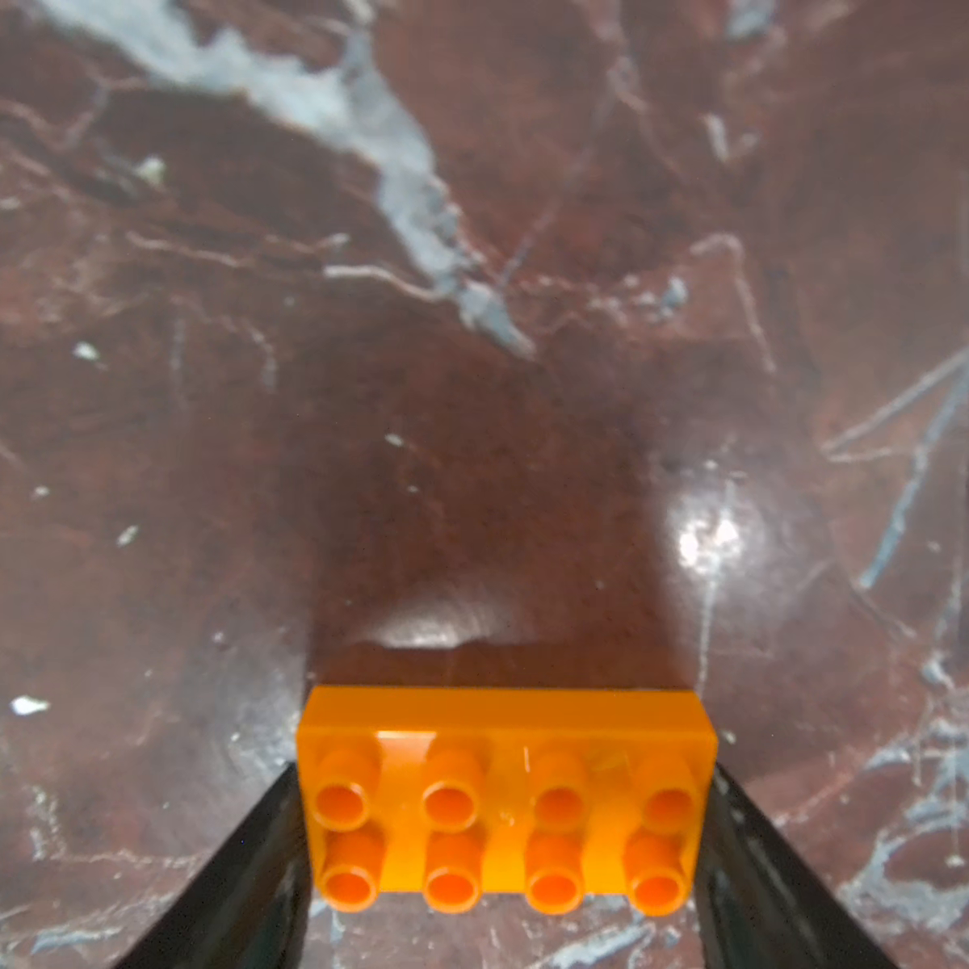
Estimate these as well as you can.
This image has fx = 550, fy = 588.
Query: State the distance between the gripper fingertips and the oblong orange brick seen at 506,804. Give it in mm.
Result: 9
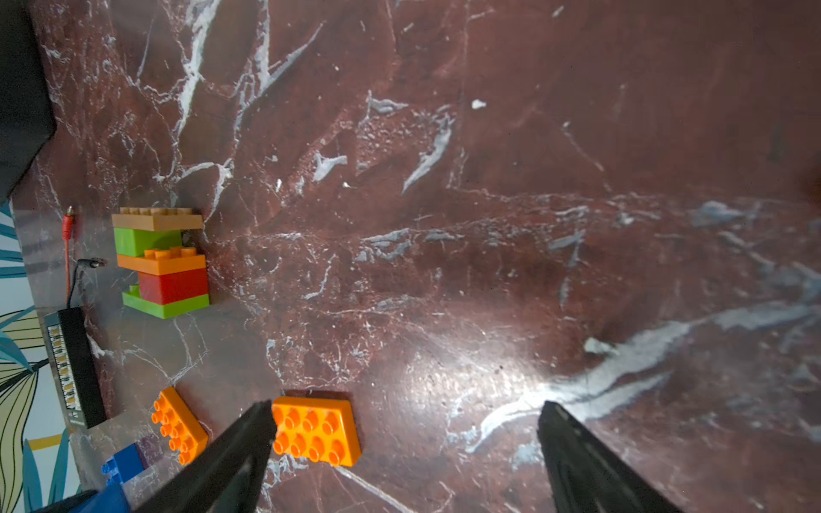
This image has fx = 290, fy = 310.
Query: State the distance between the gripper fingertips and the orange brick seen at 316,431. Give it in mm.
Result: 109
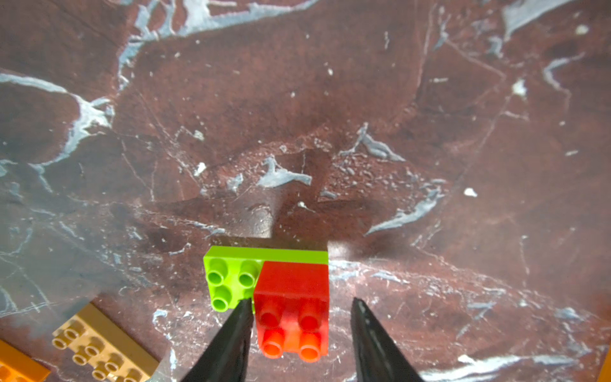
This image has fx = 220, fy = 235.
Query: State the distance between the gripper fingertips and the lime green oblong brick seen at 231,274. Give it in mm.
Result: 38
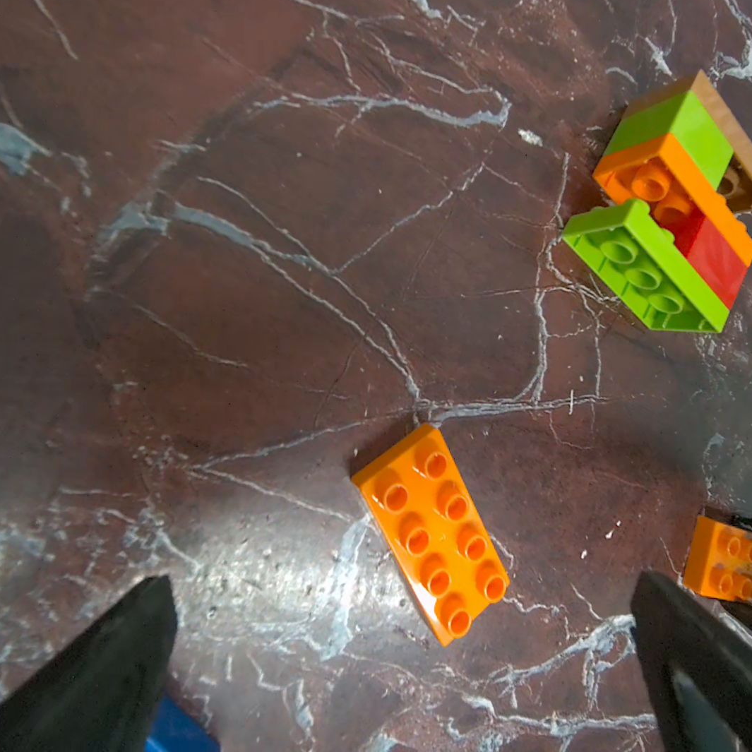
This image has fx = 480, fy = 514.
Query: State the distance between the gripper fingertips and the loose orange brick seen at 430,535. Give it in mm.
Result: 59
